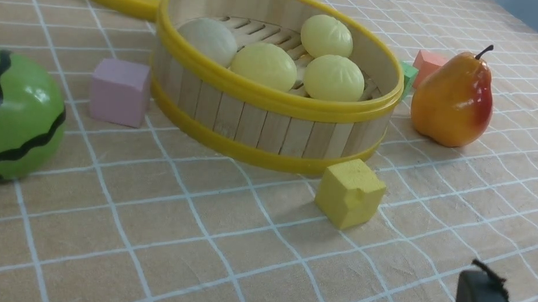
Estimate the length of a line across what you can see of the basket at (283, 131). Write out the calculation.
Real span ≈ 19.6 cm
Opposite edges: (158, 36), (388, 122)
Span in pixels = √((388 − 158)² + (122 − 36)²) = 246 px
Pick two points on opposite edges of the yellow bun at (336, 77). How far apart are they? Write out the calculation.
Real span ≈ 5.3 cm
Opposite edges: (304, 75), (364, 80)
Span in pixels = √((364 − 304)² + (80 − 75)²) = 60 px
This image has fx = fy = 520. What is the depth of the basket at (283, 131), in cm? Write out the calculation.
Distance from the camera = focal length × real span / span in pixels = 520 × 19.6 / 246 = 41.4 cm
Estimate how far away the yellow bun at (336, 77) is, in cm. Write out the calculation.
Distance from the camera = focal length × real span / span in pixels = 520 × 5.3 / 60 = 45.9 cm
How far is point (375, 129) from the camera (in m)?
0.442
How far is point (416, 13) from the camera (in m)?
0.885
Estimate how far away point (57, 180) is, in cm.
33.2
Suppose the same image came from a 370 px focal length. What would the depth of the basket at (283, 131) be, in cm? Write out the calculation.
Distance from the camera = focal length × real span / span in pixels = 370 × 19.6 / 246 = 29.5 cm
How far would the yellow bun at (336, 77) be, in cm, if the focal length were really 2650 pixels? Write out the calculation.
Distance from the camera = focal length × real span / span in pixels = 2650 × 5.3 / 60 = 234.1 cm
